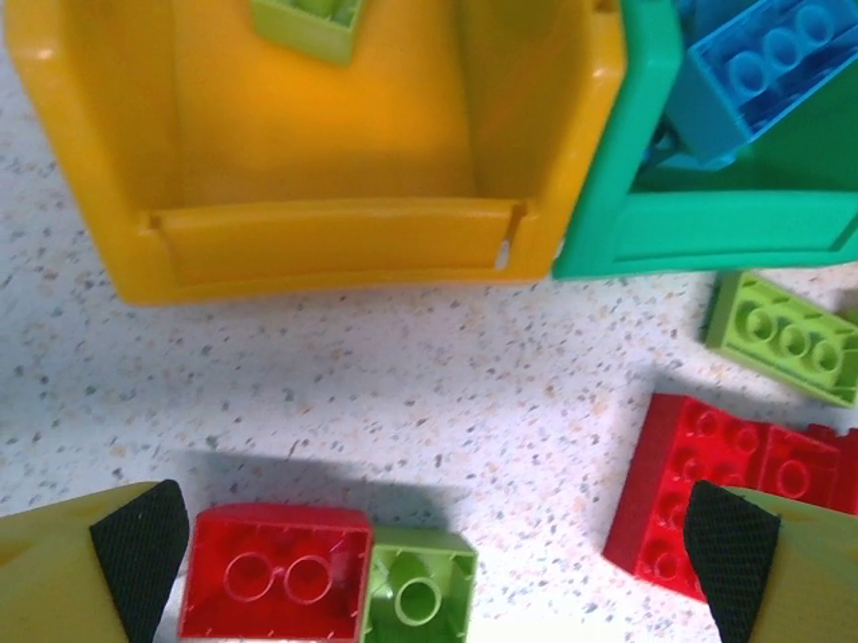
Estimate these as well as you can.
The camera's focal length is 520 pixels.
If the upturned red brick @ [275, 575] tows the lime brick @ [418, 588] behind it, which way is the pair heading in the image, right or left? left
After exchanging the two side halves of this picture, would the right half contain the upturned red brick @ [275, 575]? yes
